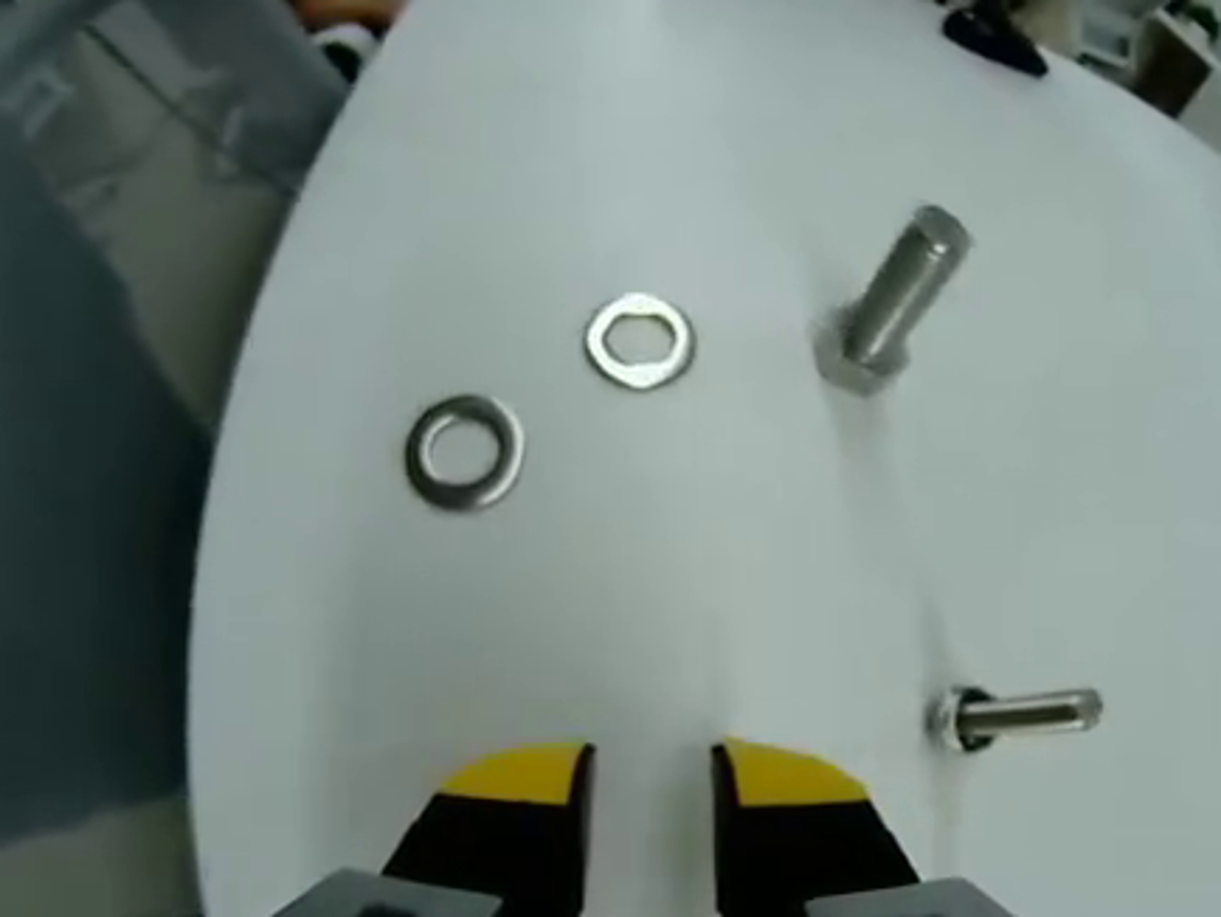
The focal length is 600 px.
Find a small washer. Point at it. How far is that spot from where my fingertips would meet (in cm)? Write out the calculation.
Where the fingertips would meet: at (649, 753), depth ≈ 12.5 cm
Small washer: at (640, 375), depth ≈ 18.3 cm
Ahead = object depth - fingertip depth = 18.3 - 12.5 = 5.8 cm
Right of the fingertips ≈ -0.2 cm
Down from the fingertips ≈ -9.5 cm
Straight-line distance = √(ahead² + right² + down²) = √(5.8² + (-0.2)² + (-9.5)²) = 11.1 cm
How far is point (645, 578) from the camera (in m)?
0.16
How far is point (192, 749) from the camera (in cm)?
12.9
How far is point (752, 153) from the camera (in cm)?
23.4
